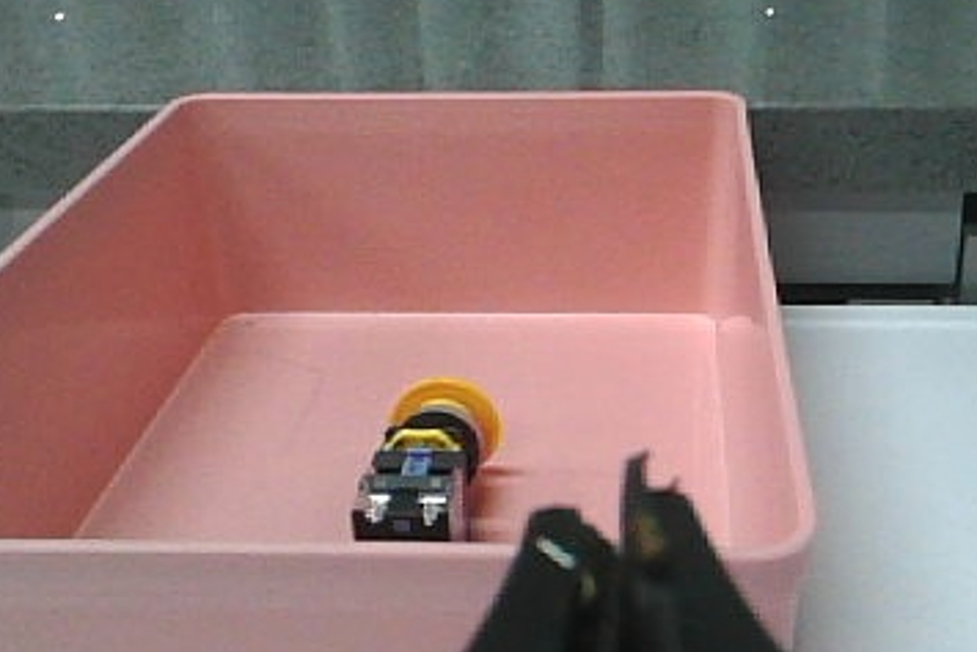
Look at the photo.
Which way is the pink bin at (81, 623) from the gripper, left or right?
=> Left, I think.
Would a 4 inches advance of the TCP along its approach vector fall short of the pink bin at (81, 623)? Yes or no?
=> Yes
